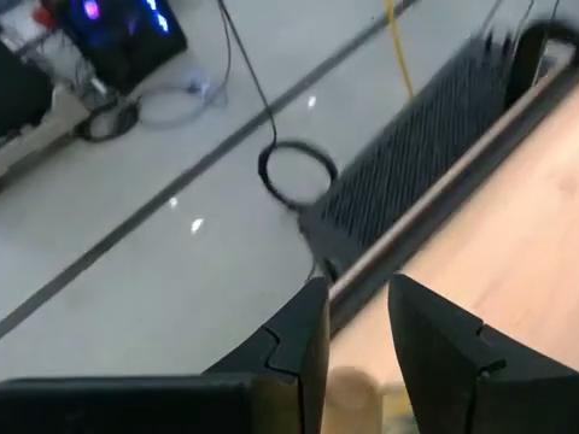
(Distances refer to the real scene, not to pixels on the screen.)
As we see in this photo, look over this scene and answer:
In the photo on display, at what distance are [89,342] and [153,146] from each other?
873mm

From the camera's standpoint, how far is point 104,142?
1919mm

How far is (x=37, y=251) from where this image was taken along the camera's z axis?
165.2 cm

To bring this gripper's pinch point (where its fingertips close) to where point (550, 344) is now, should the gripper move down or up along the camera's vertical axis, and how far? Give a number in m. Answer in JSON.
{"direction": "down", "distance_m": 0.070}

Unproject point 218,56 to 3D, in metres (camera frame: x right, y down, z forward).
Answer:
(-0.363, -0.838, 2.069)

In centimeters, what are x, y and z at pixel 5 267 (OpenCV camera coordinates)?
(-114.3, 20.3, 165.3)

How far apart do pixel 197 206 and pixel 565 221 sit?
4.524 feet

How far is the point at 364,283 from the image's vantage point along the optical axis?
31.0 cm

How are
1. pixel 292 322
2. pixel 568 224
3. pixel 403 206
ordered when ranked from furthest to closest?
pixel 403 206, pixel 568 224, pixel 292 322

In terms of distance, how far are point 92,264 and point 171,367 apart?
22.36 inches

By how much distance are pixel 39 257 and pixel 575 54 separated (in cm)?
183.0

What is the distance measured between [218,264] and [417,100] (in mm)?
885

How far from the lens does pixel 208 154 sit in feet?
5.556

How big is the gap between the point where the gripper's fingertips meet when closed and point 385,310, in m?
0.212

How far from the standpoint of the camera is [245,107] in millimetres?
1793

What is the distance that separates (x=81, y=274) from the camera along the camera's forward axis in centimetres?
152.6

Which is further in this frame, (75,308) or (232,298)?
(75,308)

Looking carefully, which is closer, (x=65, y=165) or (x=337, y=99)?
(x=337, y=99)

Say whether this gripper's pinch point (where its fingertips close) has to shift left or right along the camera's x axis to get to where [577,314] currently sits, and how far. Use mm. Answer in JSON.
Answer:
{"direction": "right", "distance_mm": 191}

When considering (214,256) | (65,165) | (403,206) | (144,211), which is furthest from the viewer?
(65,165)

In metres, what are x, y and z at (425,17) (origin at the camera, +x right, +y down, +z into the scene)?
(0.665, -0.977, 1.865)

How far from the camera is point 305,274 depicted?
1.274 meters

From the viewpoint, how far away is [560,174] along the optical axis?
1.066 ft

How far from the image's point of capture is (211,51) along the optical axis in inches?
82.99

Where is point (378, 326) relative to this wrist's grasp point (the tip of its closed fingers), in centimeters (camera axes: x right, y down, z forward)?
(5.1, 6.5, 19.2)

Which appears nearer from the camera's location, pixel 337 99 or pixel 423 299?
pixel 423 299

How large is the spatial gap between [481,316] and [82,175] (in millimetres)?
1898
